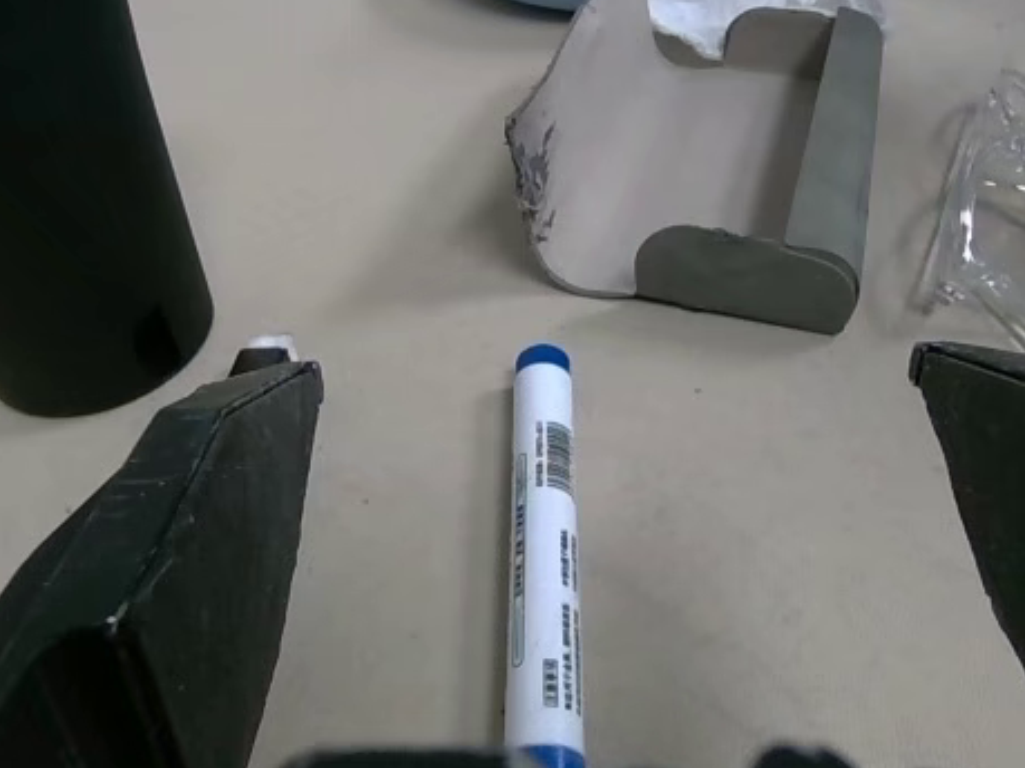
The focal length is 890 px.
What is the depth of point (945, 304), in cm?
22.3
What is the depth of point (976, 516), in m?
0.091
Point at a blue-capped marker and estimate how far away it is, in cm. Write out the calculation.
Location: (545, 655)
Opposite edges: (510, 580), (577, 580)
Size in the image = 577 - 510 = 67 px
True size ≈ 1.2 cm
Depth = focal length · true size / size in the image = 890 · 1.2 / 67 = 15.9 cm
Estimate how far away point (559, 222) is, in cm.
24.5
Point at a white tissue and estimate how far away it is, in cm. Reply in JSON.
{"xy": [695, 7], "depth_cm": 34.0}
